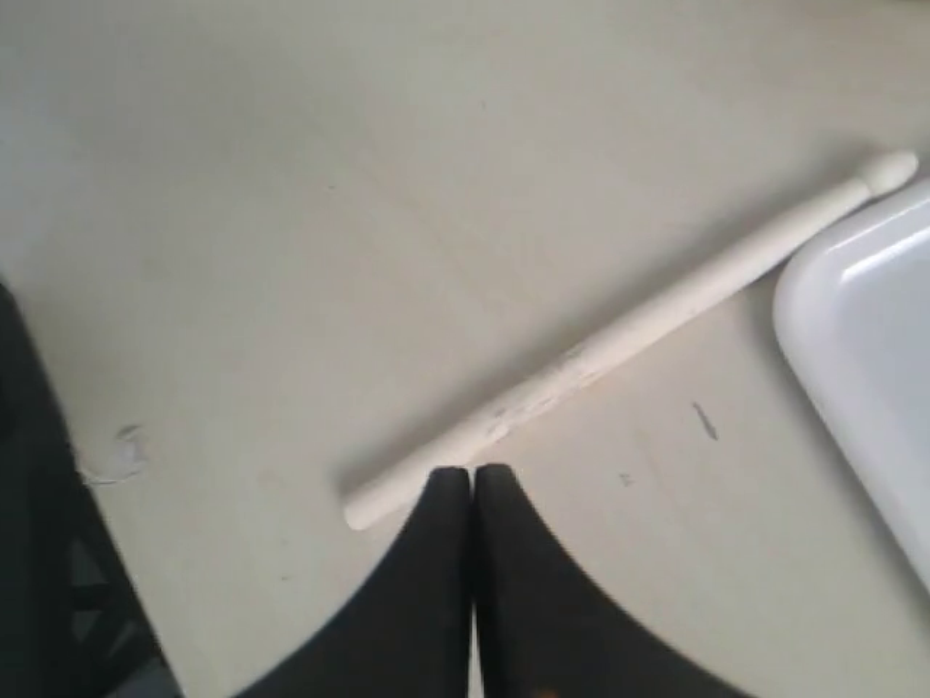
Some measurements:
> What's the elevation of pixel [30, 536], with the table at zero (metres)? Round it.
Approx. 0.02 m
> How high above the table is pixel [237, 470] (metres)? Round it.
Approx. 0.00 m
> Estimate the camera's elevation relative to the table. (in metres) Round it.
Approx. 0.25 m
